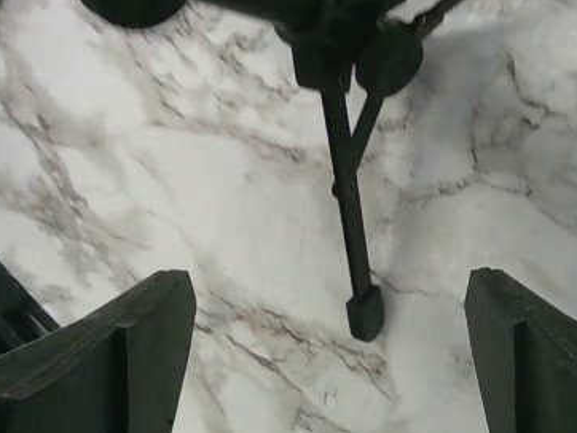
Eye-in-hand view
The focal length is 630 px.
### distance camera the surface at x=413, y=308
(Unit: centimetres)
24

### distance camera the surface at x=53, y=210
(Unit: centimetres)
38

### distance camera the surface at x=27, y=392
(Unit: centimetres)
8

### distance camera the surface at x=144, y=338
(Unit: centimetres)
12

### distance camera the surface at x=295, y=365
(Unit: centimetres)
28

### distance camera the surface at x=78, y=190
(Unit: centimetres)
37

